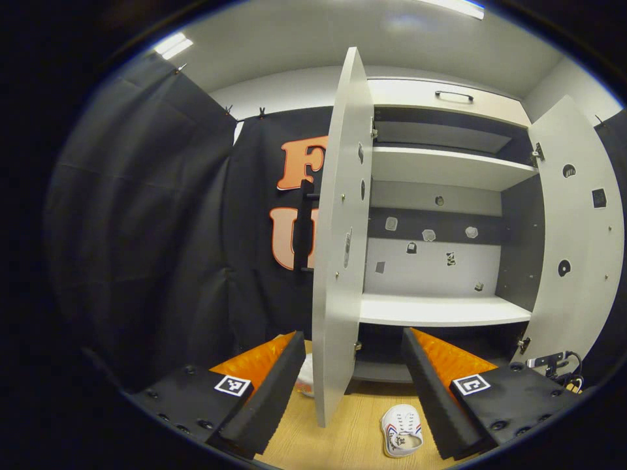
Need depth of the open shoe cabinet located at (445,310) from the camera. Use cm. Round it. about 45 cm
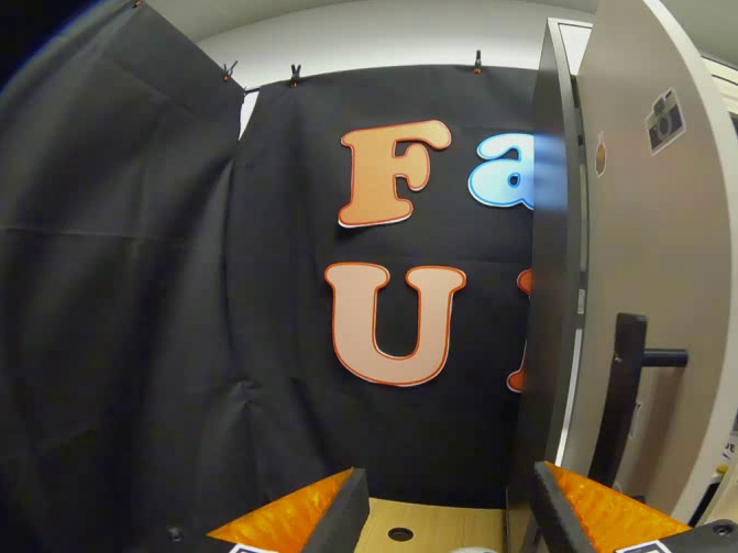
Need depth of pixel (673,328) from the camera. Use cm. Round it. about 13 cm
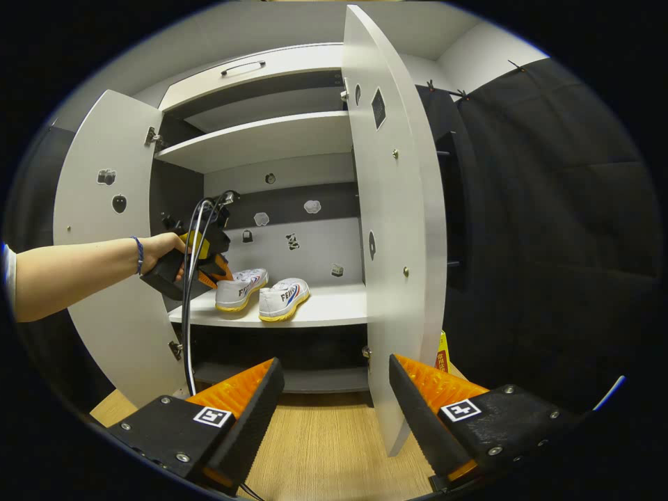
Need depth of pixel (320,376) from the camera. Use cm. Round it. about 45 cm
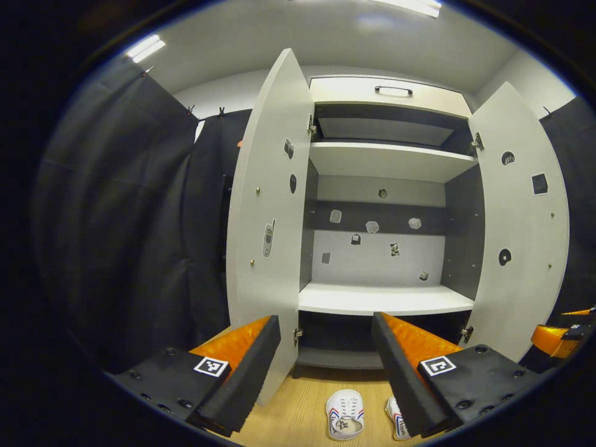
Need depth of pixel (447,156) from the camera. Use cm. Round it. about 41 cm
